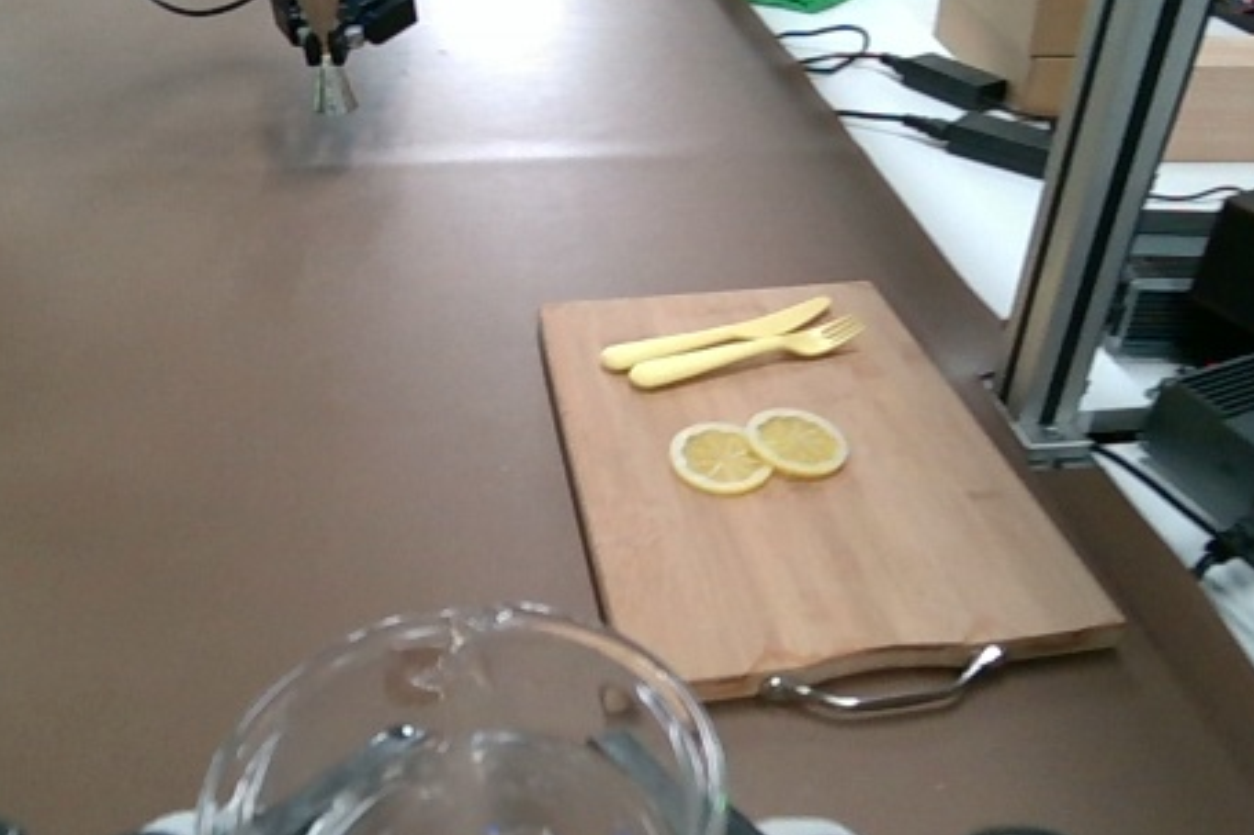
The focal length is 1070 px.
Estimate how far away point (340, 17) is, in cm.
97.0
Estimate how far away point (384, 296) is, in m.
0.775
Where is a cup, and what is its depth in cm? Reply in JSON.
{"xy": [461, 822], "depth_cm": 14.2}
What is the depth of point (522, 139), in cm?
101.8
